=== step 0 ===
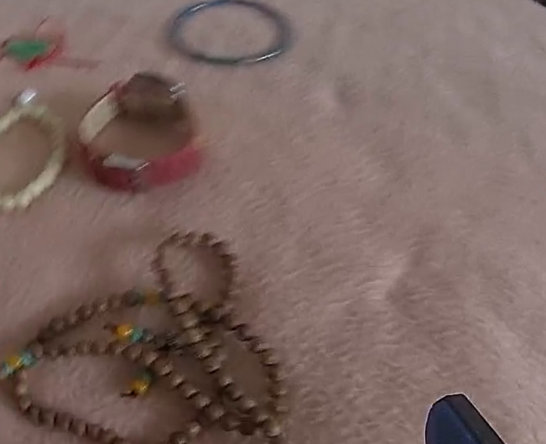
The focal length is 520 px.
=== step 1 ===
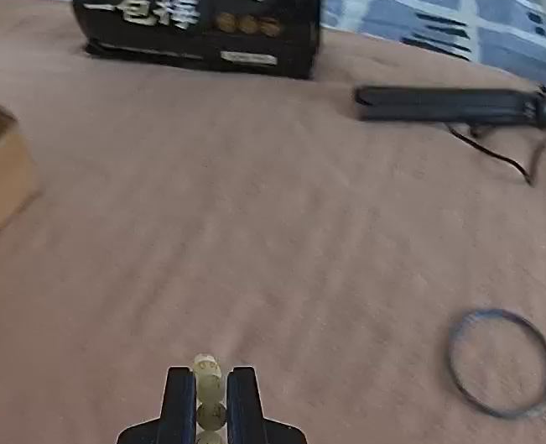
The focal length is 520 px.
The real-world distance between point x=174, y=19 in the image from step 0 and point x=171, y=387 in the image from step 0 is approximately 227 mm.
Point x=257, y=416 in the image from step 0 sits 173 mm from the camera.
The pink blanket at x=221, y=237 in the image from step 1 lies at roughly 320 mm from the camera.
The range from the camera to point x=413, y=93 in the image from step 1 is 410 mm.
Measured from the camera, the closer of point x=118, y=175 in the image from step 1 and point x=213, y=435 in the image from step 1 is point x=213, y=435 in the image from step 1.
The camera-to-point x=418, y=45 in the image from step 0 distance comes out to 304 mm.
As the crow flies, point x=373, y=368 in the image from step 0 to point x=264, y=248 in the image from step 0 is 67 mm.
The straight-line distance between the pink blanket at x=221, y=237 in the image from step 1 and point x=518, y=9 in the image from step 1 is 614 mm.
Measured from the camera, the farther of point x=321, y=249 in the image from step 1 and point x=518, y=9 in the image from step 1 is point x=518, y=9 in the image from step 1.
